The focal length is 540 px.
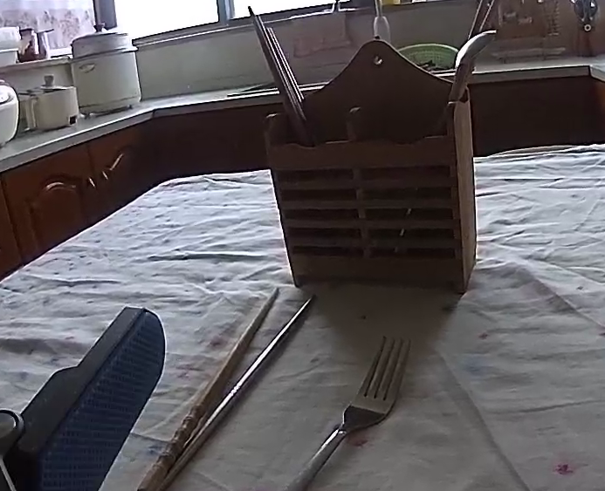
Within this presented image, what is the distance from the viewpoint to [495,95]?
140.4 cm

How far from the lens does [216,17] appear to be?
2.329 metres

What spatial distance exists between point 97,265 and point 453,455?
42.3 cm

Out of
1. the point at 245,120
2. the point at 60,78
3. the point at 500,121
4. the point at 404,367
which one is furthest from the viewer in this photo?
the point at 60,78

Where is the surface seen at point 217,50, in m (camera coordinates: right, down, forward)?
(-0.384, -0.828, 2.204)

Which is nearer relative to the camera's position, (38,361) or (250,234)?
(38,361)

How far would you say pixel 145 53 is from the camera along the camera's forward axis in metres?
2.337

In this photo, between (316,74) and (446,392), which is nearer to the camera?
(446,392)

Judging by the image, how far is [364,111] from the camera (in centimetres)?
37.6

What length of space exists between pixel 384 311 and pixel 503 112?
4.050ft

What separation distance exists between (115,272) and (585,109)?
1.329m

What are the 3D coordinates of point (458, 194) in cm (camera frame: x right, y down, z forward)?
(10.6, -3.3, 35.4)

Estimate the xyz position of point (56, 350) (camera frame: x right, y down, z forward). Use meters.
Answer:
(-0.189, 0.085, 0.377)

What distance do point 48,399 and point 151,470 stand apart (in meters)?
0.188

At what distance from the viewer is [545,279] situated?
0.366 m

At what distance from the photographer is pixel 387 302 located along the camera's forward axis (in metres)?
0.385

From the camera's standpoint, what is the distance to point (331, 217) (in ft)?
1.331

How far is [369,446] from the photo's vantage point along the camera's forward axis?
25.0 centimetres

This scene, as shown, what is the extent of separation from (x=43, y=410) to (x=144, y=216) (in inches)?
25.15

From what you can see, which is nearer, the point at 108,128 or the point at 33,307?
the point at 33,307

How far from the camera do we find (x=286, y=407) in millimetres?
291

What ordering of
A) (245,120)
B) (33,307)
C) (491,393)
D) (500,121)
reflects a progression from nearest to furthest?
1. (491,393)
2. (33,307)
3. (500,121)
4. (245,120)

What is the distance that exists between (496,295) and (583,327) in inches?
2.93
